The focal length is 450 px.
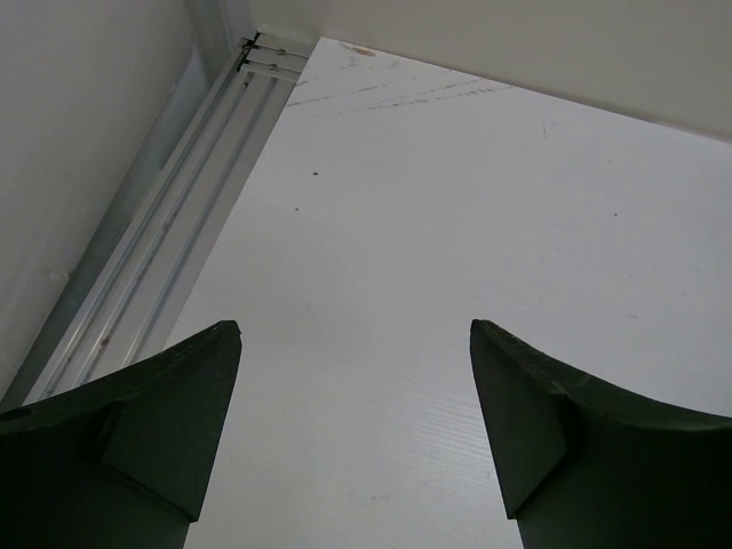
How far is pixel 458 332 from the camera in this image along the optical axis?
39.5 centimetres

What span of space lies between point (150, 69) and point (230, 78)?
0.09 metres

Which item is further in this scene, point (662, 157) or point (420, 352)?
point (662, 157)

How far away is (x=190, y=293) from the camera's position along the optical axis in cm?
39.1

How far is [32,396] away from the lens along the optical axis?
37.5 cm

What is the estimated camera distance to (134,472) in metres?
0.08

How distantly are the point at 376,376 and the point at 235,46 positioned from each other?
48.7cm

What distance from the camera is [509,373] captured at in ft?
0.35

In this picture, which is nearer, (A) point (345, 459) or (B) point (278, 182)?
(A) point (345, 459)

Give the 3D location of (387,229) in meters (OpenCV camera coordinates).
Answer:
(0.017, -0.050, 0.437)

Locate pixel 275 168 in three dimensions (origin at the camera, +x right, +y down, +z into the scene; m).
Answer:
(-0.097, -0.115, 0.458)

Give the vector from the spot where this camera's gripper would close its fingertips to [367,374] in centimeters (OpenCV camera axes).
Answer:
(0.5, 6.1, 22.2)

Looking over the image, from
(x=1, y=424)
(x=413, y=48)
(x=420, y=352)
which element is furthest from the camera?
(x=413, y=48)

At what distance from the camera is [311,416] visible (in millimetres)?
353

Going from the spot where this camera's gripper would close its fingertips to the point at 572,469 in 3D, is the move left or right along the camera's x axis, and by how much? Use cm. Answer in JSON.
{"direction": "right", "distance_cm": 4.0}

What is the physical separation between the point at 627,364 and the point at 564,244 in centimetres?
12.7

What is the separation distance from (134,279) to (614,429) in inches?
17.18

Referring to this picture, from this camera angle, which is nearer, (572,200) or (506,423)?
(506,423)

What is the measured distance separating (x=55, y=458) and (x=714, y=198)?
2.029 ft

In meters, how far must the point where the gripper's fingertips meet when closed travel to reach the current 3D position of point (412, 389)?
0.23

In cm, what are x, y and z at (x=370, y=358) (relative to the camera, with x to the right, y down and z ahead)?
(0.1, 6.5, 37.8)

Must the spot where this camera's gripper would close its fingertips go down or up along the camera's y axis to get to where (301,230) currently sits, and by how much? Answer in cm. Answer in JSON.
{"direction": "up", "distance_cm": 6.4}

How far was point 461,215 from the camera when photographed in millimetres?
452

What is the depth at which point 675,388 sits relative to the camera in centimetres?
38.9

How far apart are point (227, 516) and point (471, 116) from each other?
465mm

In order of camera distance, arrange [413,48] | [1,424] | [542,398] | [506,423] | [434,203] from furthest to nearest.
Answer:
[413,48], [434,203], [506,423], [542,398], [1,424]

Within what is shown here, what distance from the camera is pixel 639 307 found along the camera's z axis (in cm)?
42.3
